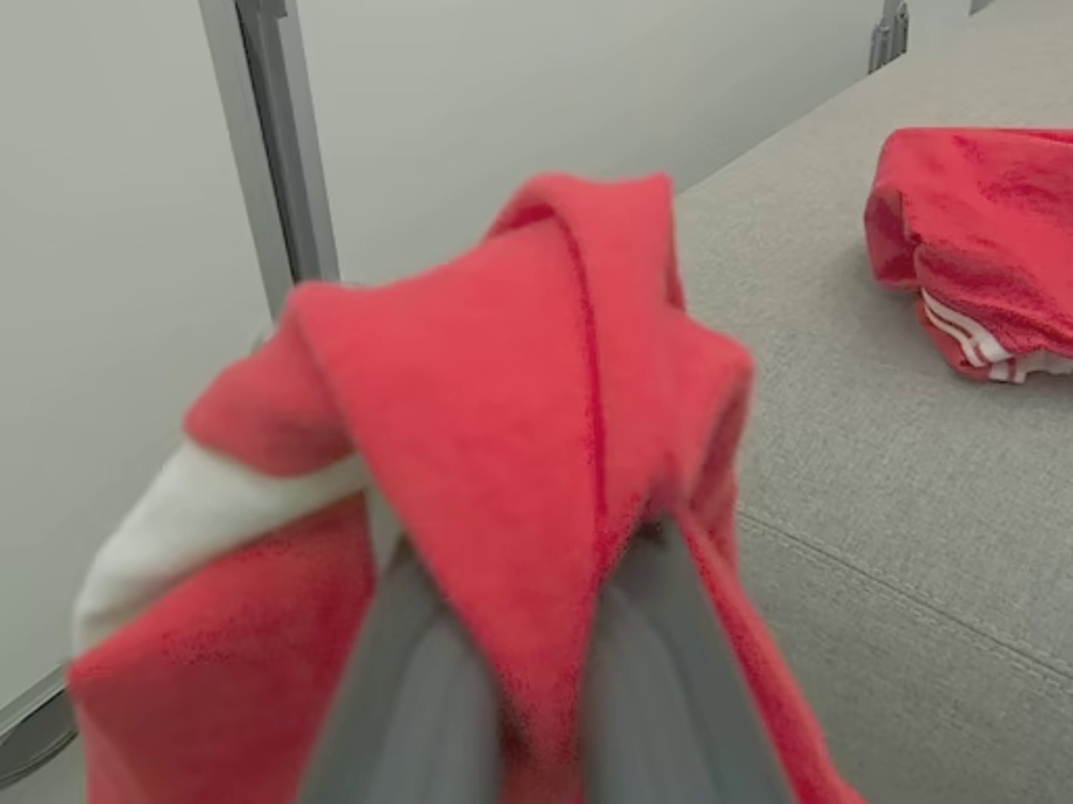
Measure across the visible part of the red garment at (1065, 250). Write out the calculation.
Real size ≈ 11.3 cm
Edges: (1065, 132), (1065, 369)
Apparent size = 369 - 132 = 237 px
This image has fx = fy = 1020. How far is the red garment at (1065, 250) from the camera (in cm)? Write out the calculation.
Depth = focal length · real size / apparent size = 1020 · 11.3 / 237 = 48.6 cm
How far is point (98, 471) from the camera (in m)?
0.706
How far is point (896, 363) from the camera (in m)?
0.502
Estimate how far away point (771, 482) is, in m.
0.465
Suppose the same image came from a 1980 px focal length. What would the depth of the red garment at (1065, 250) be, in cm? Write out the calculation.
Depth = focal length · real size / apparent size = 1980 · 11.3 / 237 = 94.4 cm
